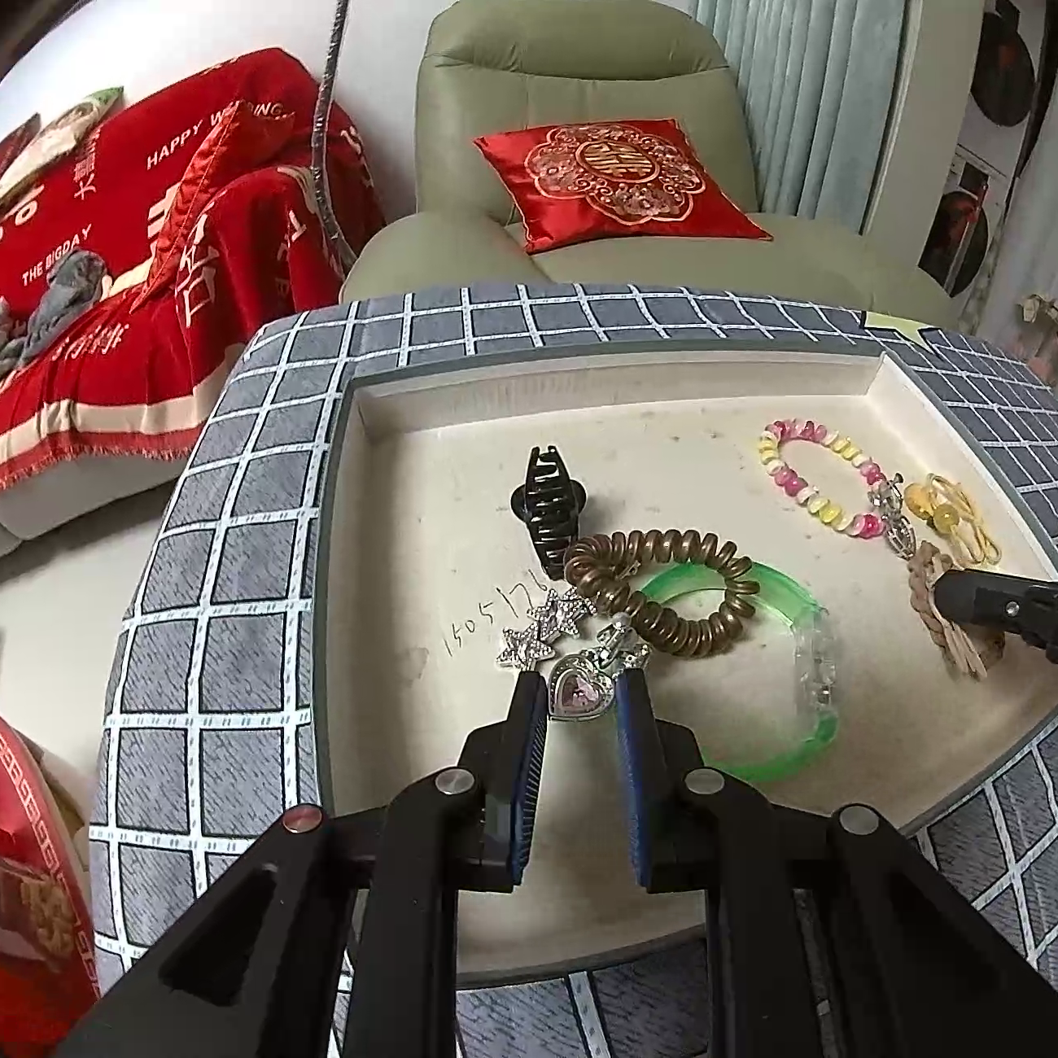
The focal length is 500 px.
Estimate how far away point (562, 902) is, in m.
0.11
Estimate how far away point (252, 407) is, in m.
0.23
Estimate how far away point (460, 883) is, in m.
0.06
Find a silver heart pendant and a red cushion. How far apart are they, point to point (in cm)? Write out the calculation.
Silver heart pendant: at (579, 688), depth ≈ 14.0 cm
Red cushion: at (597, 177), depth ≈ 64.6 cm
Offset across the image ≈ 65.4 cm
Depth offset = 64.6 - 14.0 = 50.6 cm
Straight-line distance = √(offset across the image² + depth offset²) = √(65.4² + 50.6²) = 82.7 cm
